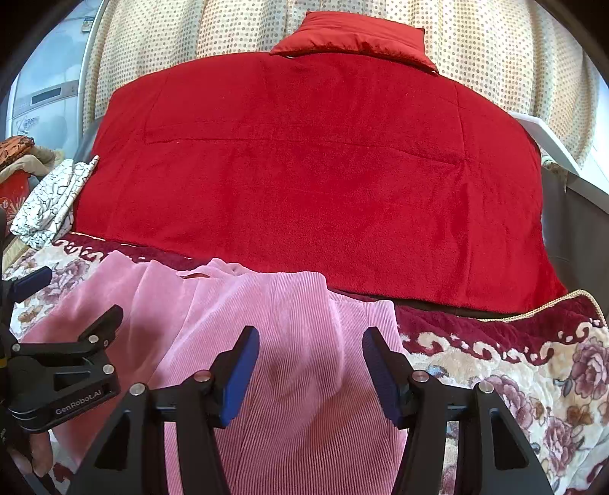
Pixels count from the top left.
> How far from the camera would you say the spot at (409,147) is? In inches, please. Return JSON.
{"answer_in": 14.2}
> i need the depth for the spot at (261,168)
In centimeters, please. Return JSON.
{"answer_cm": 39.0}
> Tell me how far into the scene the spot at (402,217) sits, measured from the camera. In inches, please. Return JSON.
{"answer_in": 14.2}
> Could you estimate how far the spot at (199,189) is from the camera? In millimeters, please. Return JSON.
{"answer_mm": 396}
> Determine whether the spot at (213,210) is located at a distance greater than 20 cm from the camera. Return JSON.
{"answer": true}
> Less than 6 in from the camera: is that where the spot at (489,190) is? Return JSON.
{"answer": false}
